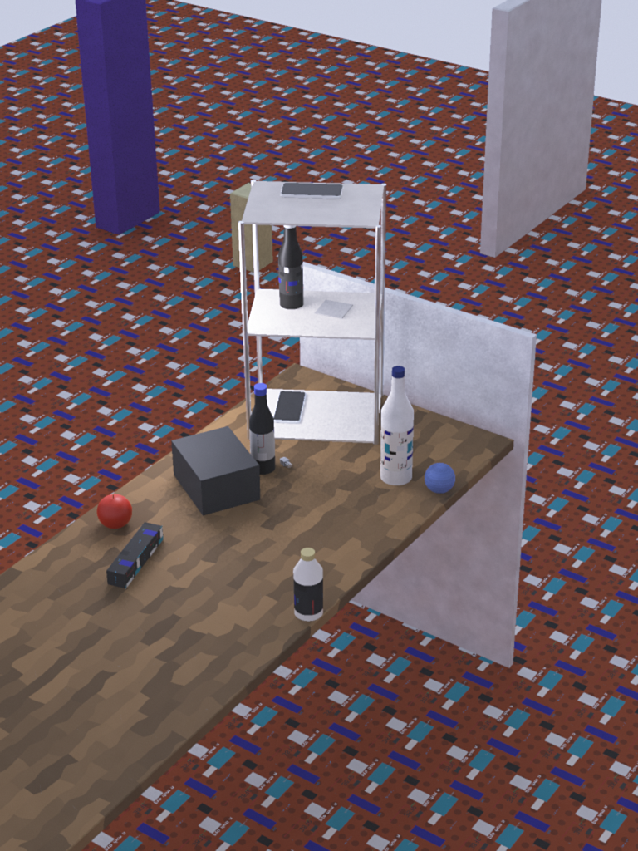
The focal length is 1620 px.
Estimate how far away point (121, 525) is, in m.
3.725
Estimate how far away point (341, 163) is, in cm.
741.1
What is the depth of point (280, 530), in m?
3.736
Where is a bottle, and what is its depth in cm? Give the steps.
Pixel: (397, 433)
Endpoints: (381, 425), (412, 425)
Span in pixels = 412 − 381 = 31 px
True span ≈ 7.4 cm
Distance from the camera = focal length × true span ÷ span in pixels = 1620 × 7.4 ÷ 31 = 386.7 cm
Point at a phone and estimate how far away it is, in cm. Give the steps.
Pixel: (311, 190)
Endpoints: (282, 189), (342, 191)
Span in pixels = √((342 − 282)² + (191 − 189)²) = 60 px
True span ≈ 14.5 cm
Distance from the camera = focal length × true span ÷ span in pixels = 1620 × 14.5 ÷ 60 = 391.5 cm
